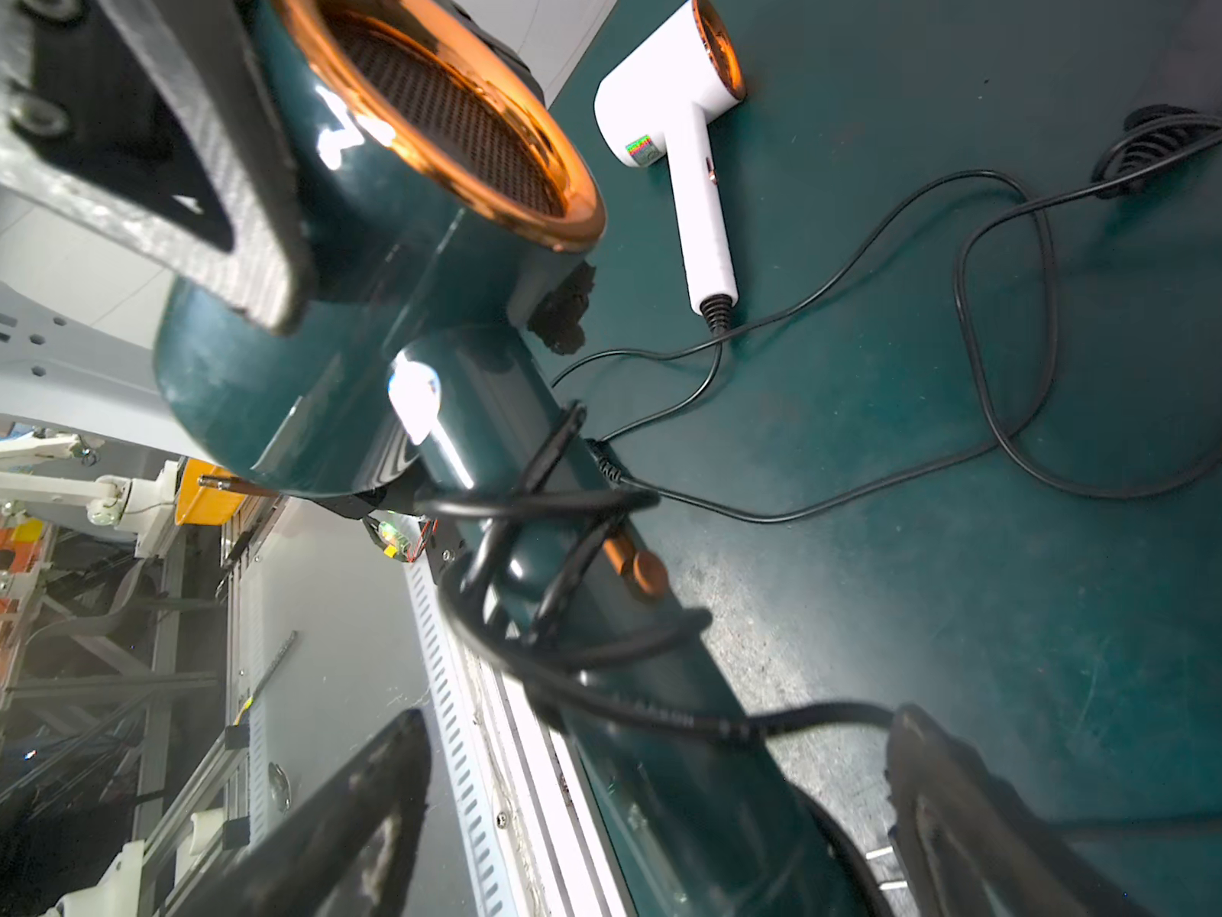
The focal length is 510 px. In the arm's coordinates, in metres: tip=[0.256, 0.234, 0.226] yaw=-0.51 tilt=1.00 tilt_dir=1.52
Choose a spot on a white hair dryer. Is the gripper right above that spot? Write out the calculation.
White hair dryer: at (676, 84)
Where the gripper would land: (902, 702)
Error right in the image: about -0.083 m
Error up in the image: about 0.413 m
Image right, in the arm's axes = (cos(yaw), sin(yaw)) = (cos(-0.51), sin(-0.51)) = (0.873, -0.488)
Image up, in the arm's axes = (-sin(yaw), cos(yaw)) = (0.488, 0.873)
Move = error right * image right + error up * image up = -0.083 * (0.873, -0.488) + 0.413 * (0.488, 0.873) = (0.129, 0.401) m
New position = tip + move = (0.256, 0.234) + (0.129, 0.401) = (0.385, 0.635) m
Distance to move = sqrt(0.129^2 + 0.401^2) = 0.421 m
Lined up (within 0.02 m)? 0.421 >= 0.02, so no
